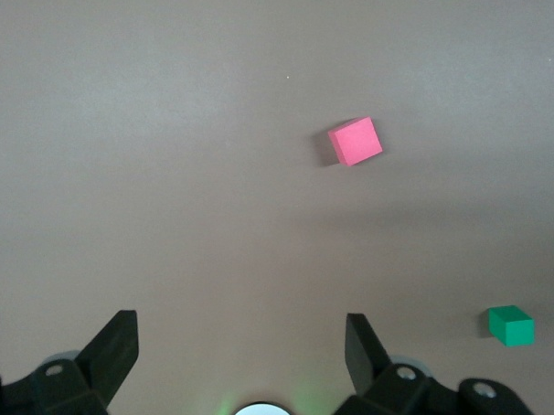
Tell me which way, left or right, the TCP should go for the red cube at (355, 141).

right

how far ahead along the gripper direction is the red cube at (355, 141)
Measure in centimeters.

40.2 centimetres

Along the gripper frame's vertical axis, how far is the red cube at (355, 141) from where the gripper points (centimeters)?

up 11.9 centimetres

